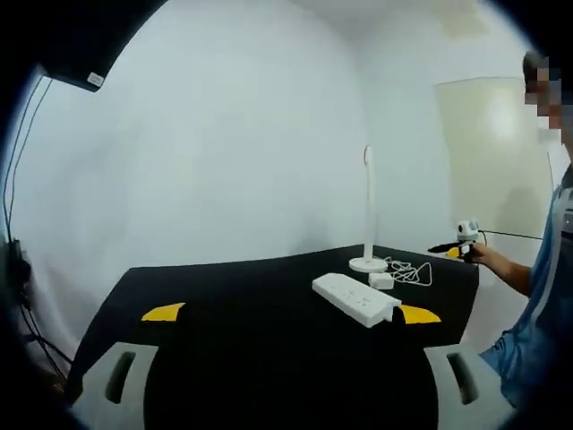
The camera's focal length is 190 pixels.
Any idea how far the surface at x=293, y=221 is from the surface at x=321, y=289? 42.9 centimeters
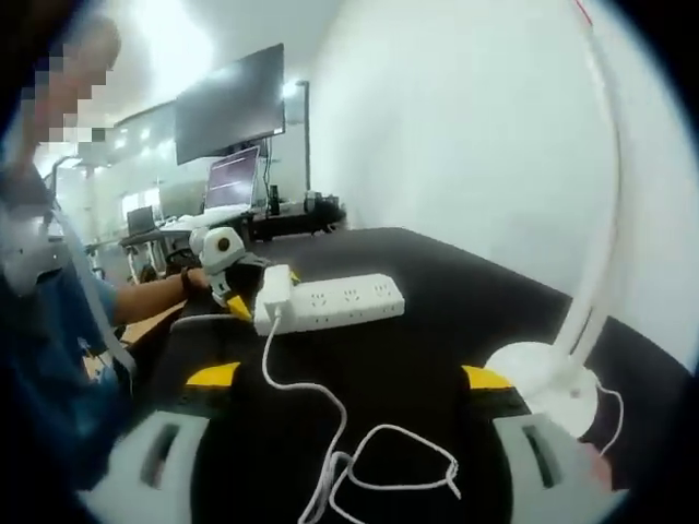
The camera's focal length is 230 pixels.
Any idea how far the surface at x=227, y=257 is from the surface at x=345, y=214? 132.4 centimeters
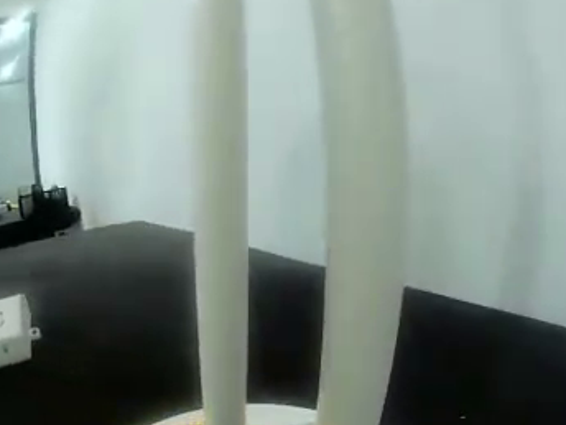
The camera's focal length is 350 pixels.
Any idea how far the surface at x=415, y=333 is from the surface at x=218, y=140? 24.6 centimeters
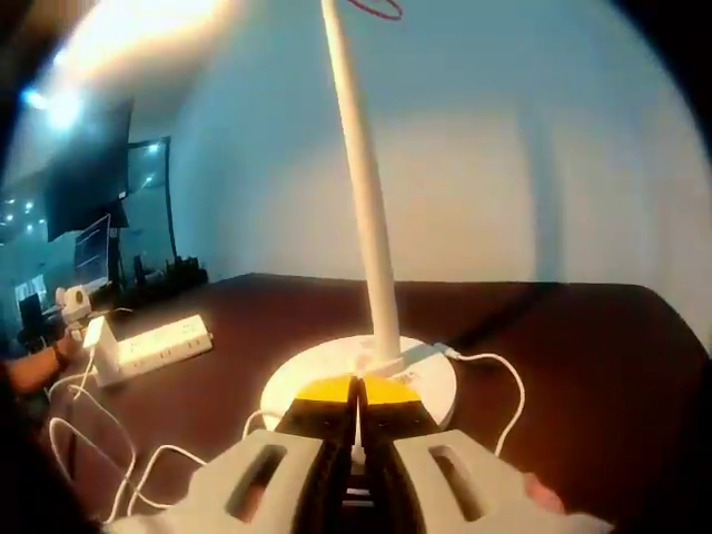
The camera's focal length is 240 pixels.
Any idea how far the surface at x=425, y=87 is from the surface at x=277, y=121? 47.6 centimeters
